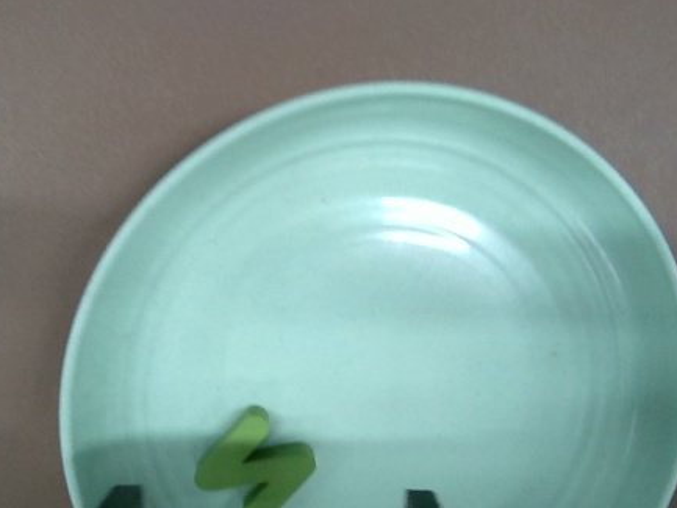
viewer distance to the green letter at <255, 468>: 188 millimeters.
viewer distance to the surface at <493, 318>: 208 millimeters.
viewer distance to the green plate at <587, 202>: 194 millimeters.
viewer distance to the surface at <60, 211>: 184 millimeters.
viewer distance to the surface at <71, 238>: 186 millimeters.
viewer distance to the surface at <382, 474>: 206 millimeters.
